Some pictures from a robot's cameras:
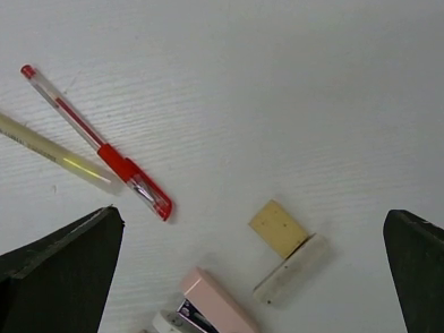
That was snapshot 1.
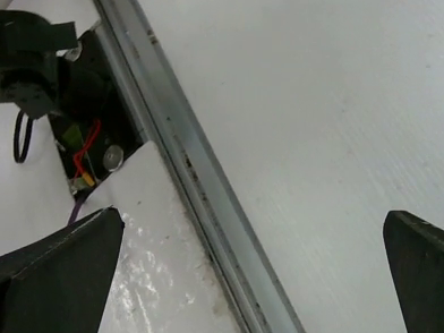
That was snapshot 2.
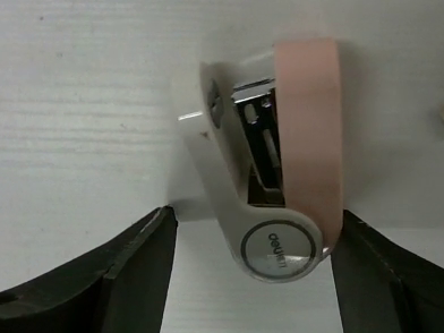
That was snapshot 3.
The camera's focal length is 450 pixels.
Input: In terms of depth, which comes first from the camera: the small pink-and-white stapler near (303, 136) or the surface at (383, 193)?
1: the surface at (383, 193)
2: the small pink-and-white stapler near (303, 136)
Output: 2
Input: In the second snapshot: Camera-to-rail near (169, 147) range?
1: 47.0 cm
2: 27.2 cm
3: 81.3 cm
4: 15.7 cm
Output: 1
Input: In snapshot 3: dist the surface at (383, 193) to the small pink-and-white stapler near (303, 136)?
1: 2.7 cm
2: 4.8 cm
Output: 2
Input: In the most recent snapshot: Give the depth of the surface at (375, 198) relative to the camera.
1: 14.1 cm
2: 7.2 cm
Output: 1
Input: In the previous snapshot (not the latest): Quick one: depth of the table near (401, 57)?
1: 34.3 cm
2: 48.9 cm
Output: 1
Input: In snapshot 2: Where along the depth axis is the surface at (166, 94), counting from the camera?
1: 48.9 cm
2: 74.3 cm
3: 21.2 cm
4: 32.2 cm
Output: 1
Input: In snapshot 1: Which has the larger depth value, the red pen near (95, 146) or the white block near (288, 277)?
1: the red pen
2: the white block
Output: 1
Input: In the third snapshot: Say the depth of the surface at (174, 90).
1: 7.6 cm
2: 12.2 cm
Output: 2
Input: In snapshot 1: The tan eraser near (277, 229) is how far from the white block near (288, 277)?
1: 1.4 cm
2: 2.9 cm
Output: 2
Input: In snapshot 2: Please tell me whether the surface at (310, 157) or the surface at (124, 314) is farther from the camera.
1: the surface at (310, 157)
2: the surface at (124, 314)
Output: 2
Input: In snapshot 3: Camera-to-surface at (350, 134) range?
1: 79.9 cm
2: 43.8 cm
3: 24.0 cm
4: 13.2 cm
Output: 4
